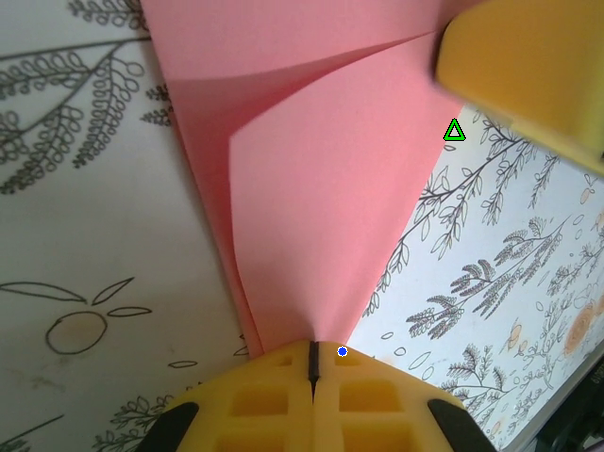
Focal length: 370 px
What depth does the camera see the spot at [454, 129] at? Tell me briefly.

The camera is 10.1 cm from the spot at [454, 129].

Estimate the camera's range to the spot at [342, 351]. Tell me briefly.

8.3 cm or so.

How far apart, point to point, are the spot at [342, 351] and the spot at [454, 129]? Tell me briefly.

About 6.7 cm, straight-line.

